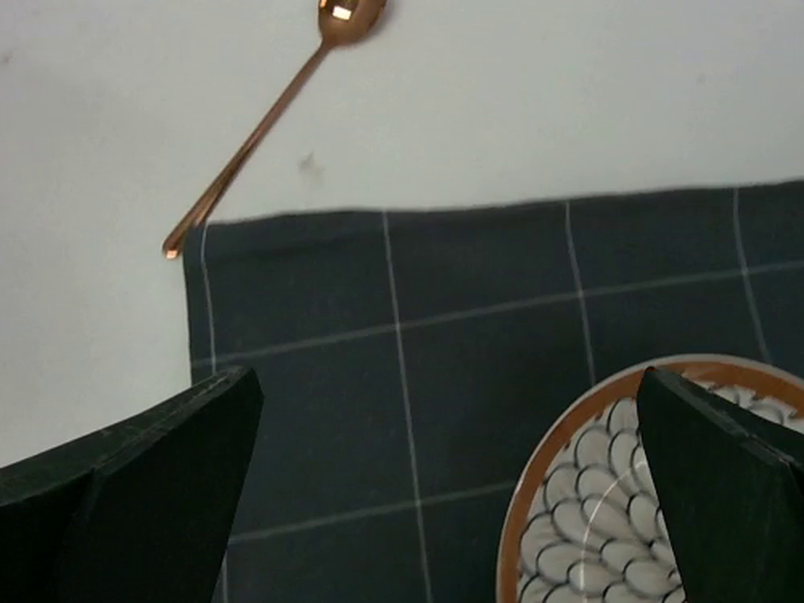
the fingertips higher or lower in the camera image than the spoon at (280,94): lower
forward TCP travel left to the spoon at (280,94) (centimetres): 24.6
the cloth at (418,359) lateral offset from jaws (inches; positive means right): -0.6
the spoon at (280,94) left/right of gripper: left
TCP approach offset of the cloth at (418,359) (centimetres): 10.7
